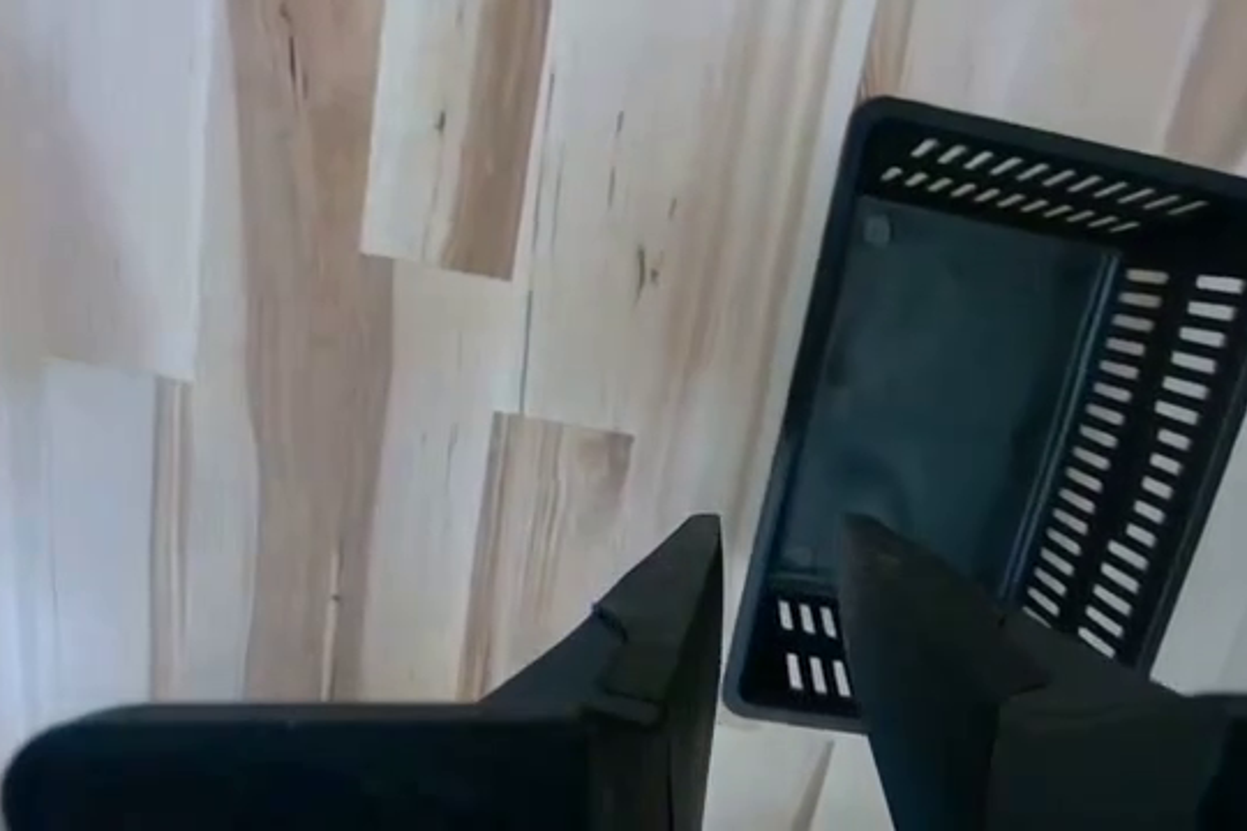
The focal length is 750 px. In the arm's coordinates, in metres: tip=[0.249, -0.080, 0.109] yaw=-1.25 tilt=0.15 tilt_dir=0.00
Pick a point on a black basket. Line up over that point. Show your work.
Black basket: at (1054, 273)
Where the gripper would land: (734, 400)
Gap right in the picture ≈ 0.097 m
Gap up in the picture ≈ 0.039 m
Picture right, in the arm's axes = (cos(yaw), sin(yaw)) = (cos(-1.25), sin(-1.25)) = (0.315, -0.949)
Picture up, in the arm's axes = (-sin(yaw), cos(yaw)) = (0.949, 0.315)
Move = gap right × picture right + gap up × picture up = 0.097 × (0.315, -0.949) + 0.039 × (0.949, 0.315) = (0.068, -0.080) m
New position = tip + move = (0.249, -0.080) + (0.068, -0.080) = (0.317, -0.160) m
Length of the move = √(0.068² + (-0.080)²) = 0.105 m
Lined up already (within 0.02 m)? 0.105 ≥ 0.02, so no
